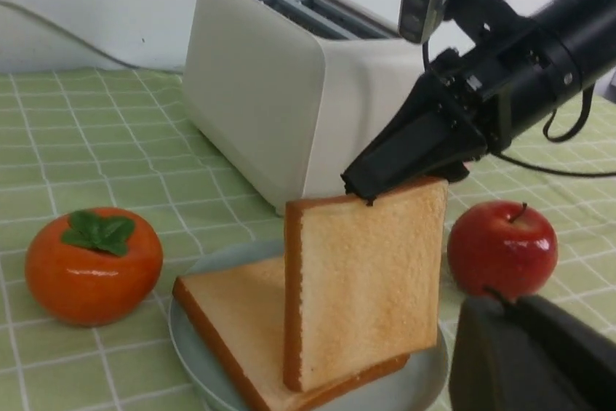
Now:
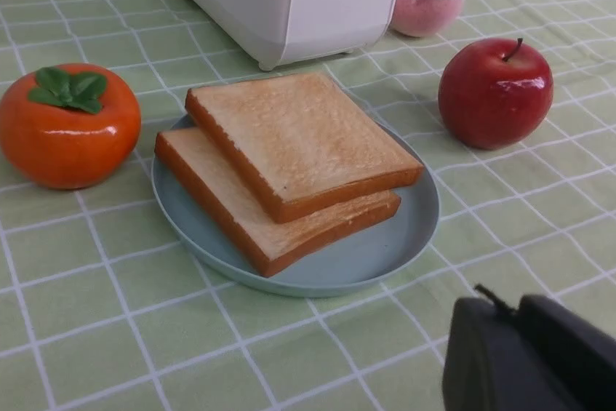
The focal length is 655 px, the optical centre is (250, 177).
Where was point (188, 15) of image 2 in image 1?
[210, 161]
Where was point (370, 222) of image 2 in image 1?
[380, 374]
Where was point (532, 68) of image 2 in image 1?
[536, 230]
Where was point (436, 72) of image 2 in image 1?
[445, 225]
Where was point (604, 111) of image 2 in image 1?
[609, 272]
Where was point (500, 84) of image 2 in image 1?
[506, 243]
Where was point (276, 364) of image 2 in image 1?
out of view
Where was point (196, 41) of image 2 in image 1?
[217, 186]
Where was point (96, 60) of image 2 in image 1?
[123, 200]
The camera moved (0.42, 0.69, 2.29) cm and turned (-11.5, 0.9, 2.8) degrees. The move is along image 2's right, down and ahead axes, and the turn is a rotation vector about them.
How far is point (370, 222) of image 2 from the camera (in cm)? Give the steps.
Match in image 1: (380, 374)
Lens distortion: small
With the camera's turn undone = (380, 374) rotated by (11.5, -0.9, -2.8) degrees = (371, 231)
Disparity in y = 231 - 222 = 9 px, too small to triangulate
Estimated depth ~ 41.4 cm
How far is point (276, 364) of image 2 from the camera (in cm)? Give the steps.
Match in image 1: out of view, so can't triangulate
Estimated depth ~ 33.8 cm
